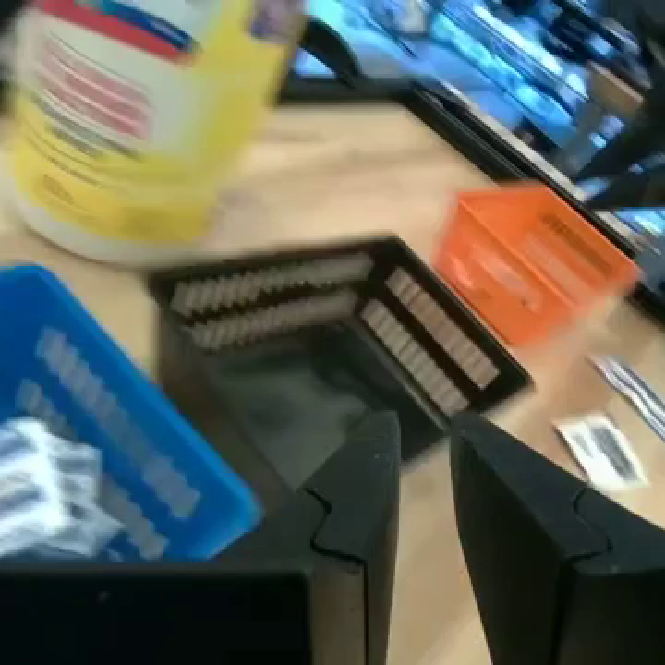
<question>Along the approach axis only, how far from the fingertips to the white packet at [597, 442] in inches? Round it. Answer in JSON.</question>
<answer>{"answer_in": 10}</answer>
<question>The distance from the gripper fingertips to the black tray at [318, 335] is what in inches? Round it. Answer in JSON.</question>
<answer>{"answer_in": 9}</answer>
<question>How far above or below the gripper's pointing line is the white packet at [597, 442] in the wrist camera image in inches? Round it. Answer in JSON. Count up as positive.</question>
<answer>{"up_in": -6}</answer>
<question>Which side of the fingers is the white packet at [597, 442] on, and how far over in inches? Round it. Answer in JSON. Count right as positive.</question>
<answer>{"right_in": 5}</answer>
